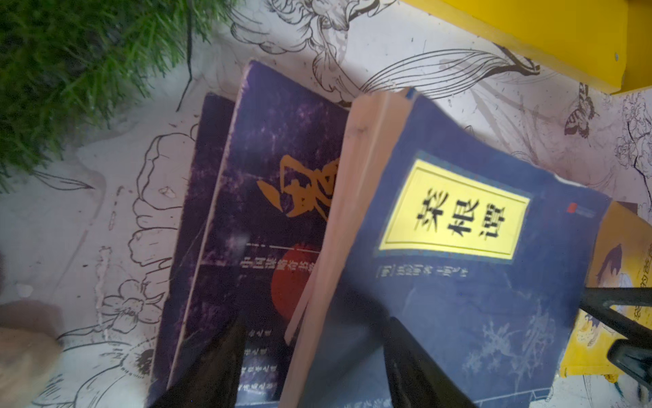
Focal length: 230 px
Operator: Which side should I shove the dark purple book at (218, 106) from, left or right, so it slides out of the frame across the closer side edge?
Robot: right
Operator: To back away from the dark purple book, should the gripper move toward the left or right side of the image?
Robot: right
